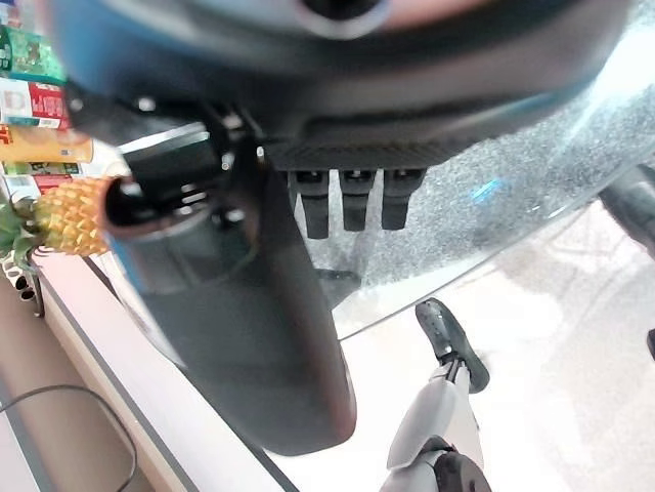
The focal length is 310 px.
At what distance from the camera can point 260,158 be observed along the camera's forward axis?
0.188ft

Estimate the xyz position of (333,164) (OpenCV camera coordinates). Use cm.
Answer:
(0.2, -2.1, 6.9)

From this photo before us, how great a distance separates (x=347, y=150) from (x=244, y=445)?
114.2 cm

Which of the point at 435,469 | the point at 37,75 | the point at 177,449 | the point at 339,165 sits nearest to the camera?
the point at 339,165

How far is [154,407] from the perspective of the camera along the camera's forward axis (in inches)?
39.58

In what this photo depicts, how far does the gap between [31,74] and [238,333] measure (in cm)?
55.2

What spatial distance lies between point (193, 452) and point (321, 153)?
112.8 centimetres

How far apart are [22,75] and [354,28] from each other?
1.832 feet

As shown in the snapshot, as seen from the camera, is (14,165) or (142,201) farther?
(14,165)

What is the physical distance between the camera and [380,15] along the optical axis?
40 millimetres

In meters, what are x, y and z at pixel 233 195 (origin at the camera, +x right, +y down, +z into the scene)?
(-0.016, -0.010, 0.051)

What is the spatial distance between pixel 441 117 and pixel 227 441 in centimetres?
116.0

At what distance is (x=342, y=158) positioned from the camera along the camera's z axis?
2.58 inches

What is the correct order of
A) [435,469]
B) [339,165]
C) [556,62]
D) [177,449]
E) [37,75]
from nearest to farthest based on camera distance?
1. [556,62]
2. [339,165]
3. [435,469]
4. [37,75]
5. [177,449]

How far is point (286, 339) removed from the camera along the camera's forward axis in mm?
66

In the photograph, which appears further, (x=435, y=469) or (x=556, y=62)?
(x=435, y=469)

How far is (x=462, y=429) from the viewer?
363 millimetres

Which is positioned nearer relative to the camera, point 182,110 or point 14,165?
point 182,110

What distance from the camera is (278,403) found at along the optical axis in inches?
2.92

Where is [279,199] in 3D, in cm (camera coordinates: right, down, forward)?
(-0.9, -1.1, 6.1)

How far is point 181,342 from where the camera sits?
60 mm

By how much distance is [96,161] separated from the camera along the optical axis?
462 mm

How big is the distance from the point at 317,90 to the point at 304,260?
0.033m
